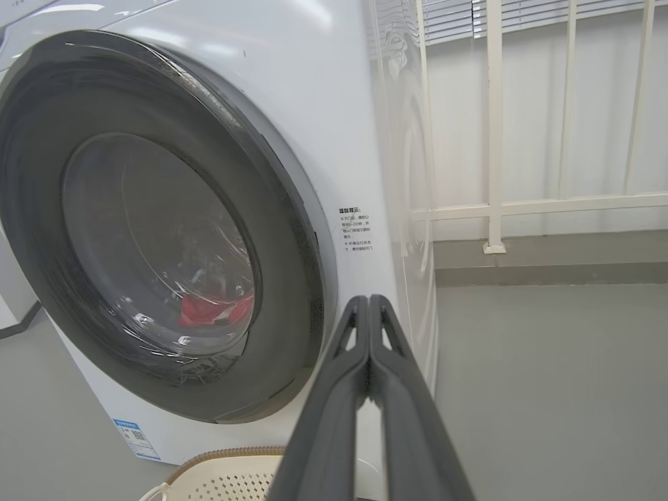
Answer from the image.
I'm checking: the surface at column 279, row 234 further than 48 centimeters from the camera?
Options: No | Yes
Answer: No
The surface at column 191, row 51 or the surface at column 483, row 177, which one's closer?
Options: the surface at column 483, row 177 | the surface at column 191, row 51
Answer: the surface at column 191, row 51
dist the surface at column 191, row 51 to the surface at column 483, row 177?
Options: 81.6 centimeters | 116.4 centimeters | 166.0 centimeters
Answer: 116.4 centimeters
